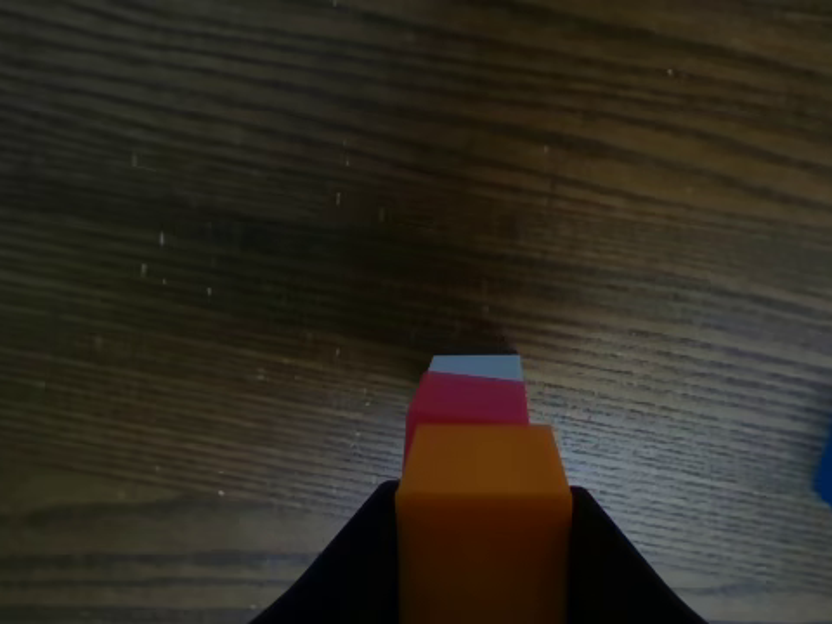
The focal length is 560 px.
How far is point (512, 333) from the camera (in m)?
0.17
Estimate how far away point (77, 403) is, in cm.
17.5
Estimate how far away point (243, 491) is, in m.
0.18
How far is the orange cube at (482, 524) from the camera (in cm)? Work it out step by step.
True size ≈ 2.5 cm
Endpoints: (397, 524), (569, 524)
Size in pixels = 569 − 397 = 172 px
Distance from the camera = focal length × true size / size in pixels = 560 × 2.5 / 172 = 8.1 cm
